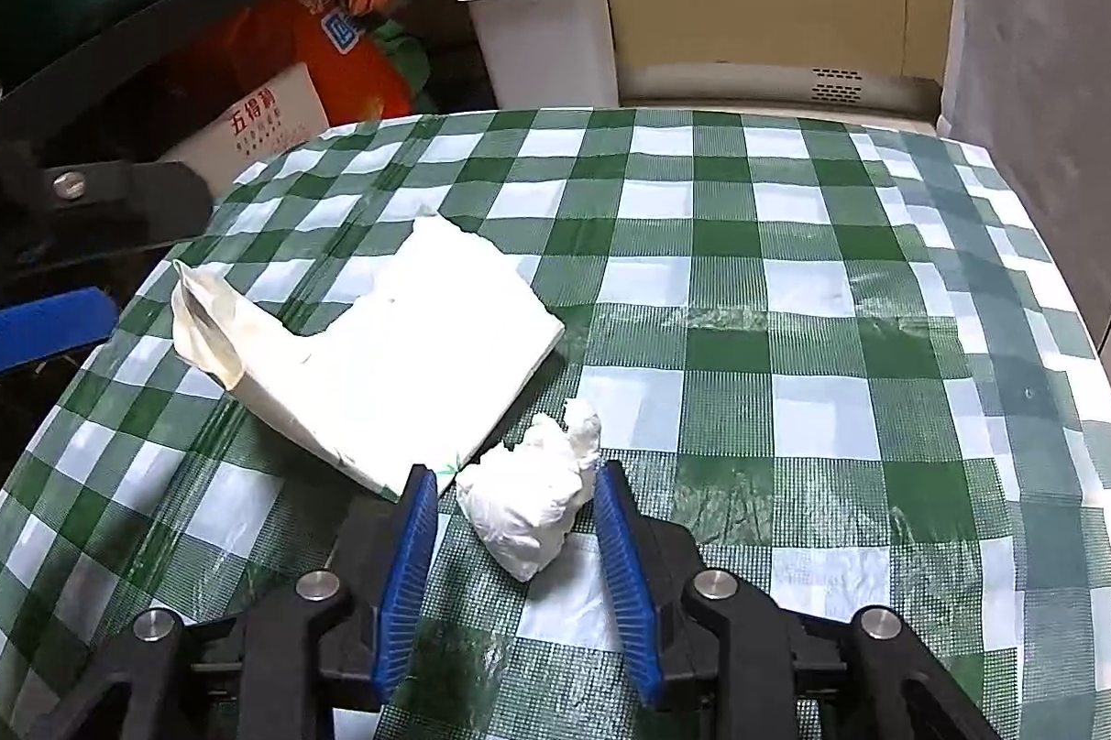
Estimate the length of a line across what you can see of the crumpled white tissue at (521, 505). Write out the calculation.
Physical size ≈ 3.5 cm
Edges: (479, 538), (600, 447)
Apparent size = sqrt((600 - 479)^2 + (538 - 447)^2) = 151 px
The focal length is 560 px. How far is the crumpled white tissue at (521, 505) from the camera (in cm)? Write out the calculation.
Depth = focal length * physical size / apparent size = 560 * 3.5 / 151 = 13.0 cm
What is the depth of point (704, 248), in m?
0.21
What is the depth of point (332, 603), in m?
0.07
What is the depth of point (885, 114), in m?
0.86
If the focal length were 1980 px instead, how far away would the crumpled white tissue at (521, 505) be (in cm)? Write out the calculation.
Depth = focal length * physical size / apparent size = 1980 * 3.5 / 151 = 45.9 cm
